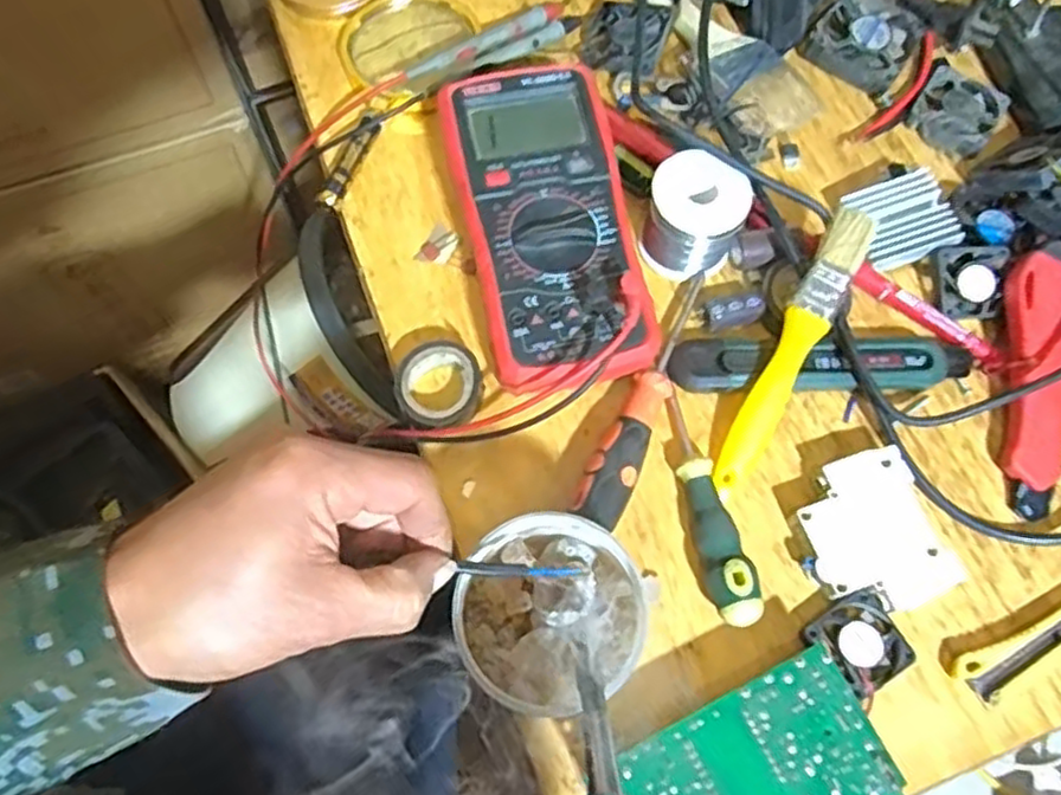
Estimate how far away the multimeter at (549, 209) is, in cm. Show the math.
Opposite edges: (499, 69), (574, 386)
True size across the view ≈ 18.0 cm
Apparent size = √((574 - 499)² + (386 - 69)²) = 326 px
Focal length ≈ 800 px
Distance from the camera = focal length · true size / apparent size = 800 · 18.0 / 326 = 44.2 cm
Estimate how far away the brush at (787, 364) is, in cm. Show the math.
Opposite edges: (860, 211), (719, 496)
True size across the view ≈ 16.8 cm
Apparent size = √((860 - 719)² + (496 - 211)²) = 318 px
Distance from the camera = focal length · true size / apparent size = 800 · 16.8 / 318 = 42.3 cm
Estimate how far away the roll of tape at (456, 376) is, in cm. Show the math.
Opposite edges: (394, 384), (483, 384)
True size across the view ≈ 4.8 cm
Apparent size = 483 - 394 = 89 px
Distance from the camera = focal length · true size / apparent size = 800 · 4.8 / 89 = 43.1 cm
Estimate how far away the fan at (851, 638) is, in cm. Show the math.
Opposite edges: (831, 602), (892, 678)
True size across the view ≈ 4.8 cm
Apparent size = √((892 - 831)² + (678 - 602)²) = 97 px
Distance from the camera = focal length · true size / apparent size = 800 · 4.8 / 97 = 39.6 cm
